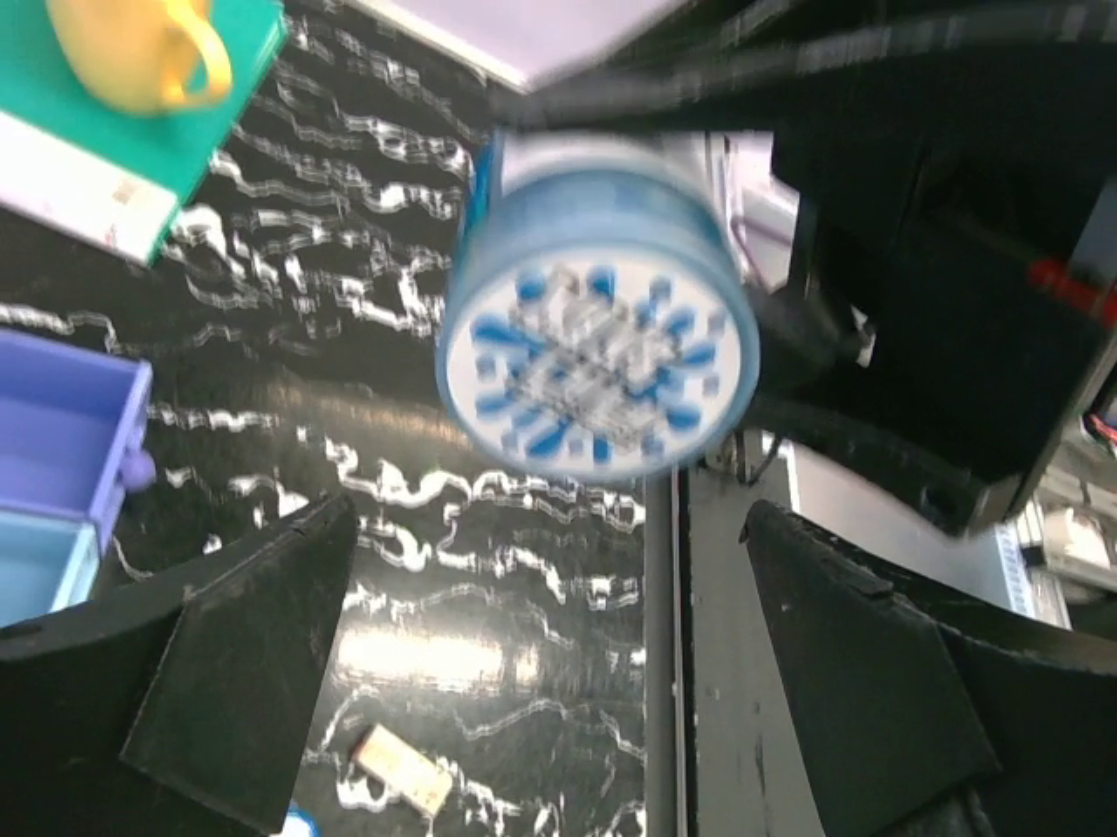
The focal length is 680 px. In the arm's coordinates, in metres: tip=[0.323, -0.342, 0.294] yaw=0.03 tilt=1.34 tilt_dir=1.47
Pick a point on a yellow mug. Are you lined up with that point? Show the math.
Yellow mug: at (133, 51)
Spot straight below the gripper: (299, 649)
Offset right in the image ≈ -0.152 m
Offset up in the image ≈ 0.298 m
Image right, in the arm's axes = (cos(yaw), sin(yaw)) = (cos(0.03), sin(0.03)) = (1.000, 0.030)
Image up, in the arm's axes = (-sin(yaw), cos(yaw)) = (-0.030, 1.000)
Move = offset right × image right + offset up × image up = -0.152 × (1.000, 0.030) + 0.298 × (-0.030, 1.000) = (-0.161, 0.293) m
Target = tip + move = (0.323, -0.342) + (-0.161, 0.293) = (0.162, -0.049) m
Length of the move = √((-0.161)² + 0.293²) = 0.334 m
Lined up (within 0.02 m)? 0.334 ≥ 0.02, so no
